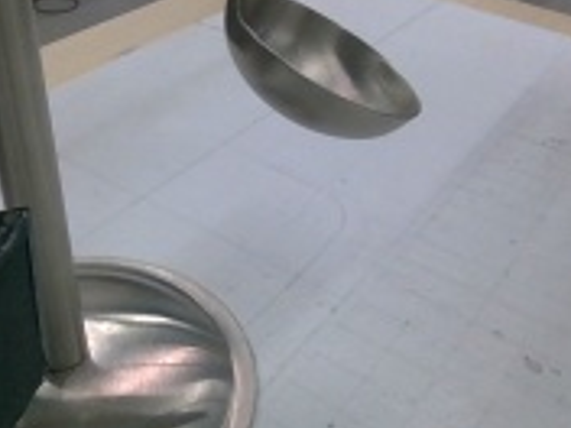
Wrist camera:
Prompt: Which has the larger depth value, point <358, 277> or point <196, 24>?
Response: Point <196, 24>.

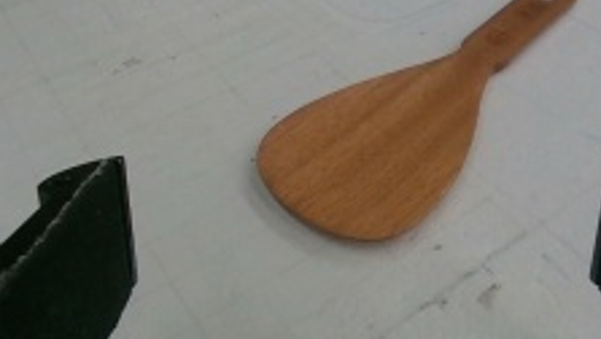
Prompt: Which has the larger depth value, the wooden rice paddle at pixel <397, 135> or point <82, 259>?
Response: The wooden rice paddle at pixel <397, 135>.

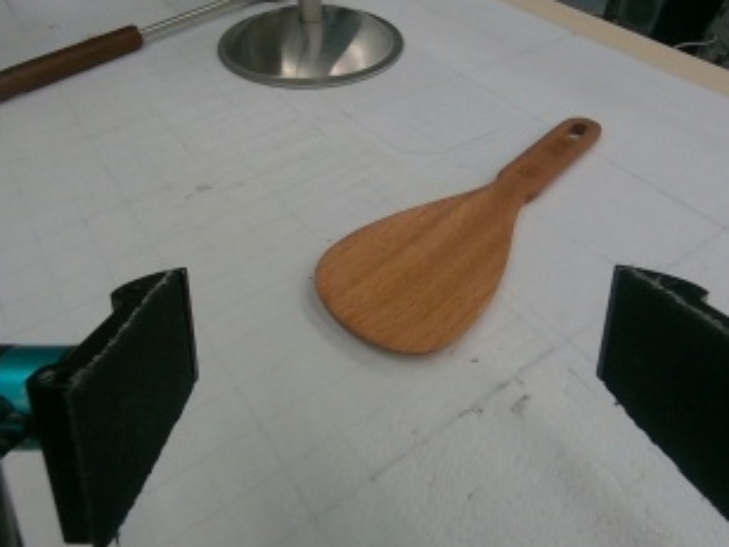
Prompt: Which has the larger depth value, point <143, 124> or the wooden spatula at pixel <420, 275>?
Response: Point <143, 124>.

